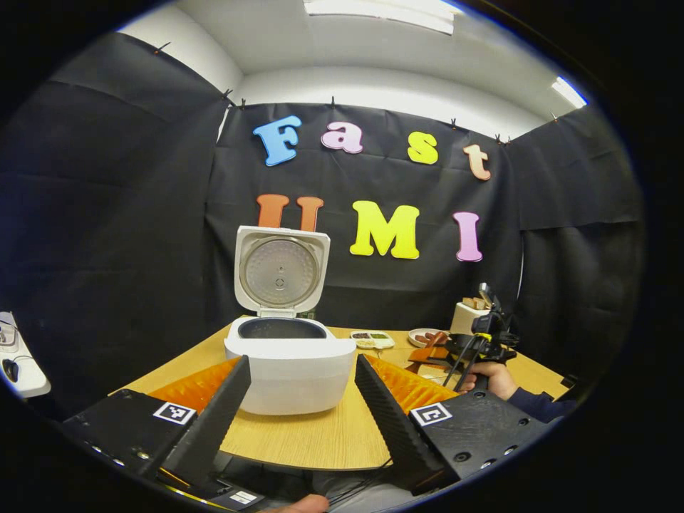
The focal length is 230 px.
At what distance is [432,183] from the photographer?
3.476ft

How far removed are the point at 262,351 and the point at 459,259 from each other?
1.041m

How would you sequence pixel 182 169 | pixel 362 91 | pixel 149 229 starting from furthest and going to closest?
pixel 362 91, pixel 182 169, pixel 149 229

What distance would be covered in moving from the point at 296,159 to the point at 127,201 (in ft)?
2.596

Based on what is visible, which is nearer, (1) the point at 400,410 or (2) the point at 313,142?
(1) the point at 400,410

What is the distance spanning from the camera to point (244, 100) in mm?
969

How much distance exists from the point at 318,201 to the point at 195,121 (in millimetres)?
769

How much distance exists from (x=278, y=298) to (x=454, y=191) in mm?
1034

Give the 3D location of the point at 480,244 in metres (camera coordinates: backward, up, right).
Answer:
(-1.031, 0.075, 0.728)

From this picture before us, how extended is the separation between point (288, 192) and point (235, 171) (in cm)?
30.4

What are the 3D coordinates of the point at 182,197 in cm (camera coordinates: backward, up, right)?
(-75.9, 29.1, -66.5)

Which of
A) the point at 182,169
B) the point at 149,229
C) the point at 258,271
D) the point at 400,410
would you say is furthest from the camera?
the point at 182,169

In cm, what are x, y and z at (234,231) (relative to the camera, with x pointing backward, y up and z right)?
(-95.5, 13.1, -48.8)

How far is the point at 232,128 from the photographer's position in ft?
3.124

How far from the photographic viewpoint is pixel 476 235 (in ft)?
3.384

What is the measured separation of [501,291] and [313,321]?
0.984 m

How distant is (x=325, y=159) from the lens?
1.022 m

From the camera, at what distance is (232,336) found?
0.378 metres

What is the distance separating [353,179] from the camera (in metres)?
1.035

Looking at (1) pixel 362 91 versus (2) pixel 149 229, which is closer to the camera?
(2) pixel 149 229

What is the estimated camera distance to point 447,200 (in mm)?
1049

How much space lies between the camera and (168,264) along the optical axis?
72.1 cm

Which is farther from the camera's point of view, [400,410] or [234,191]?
[234,191]
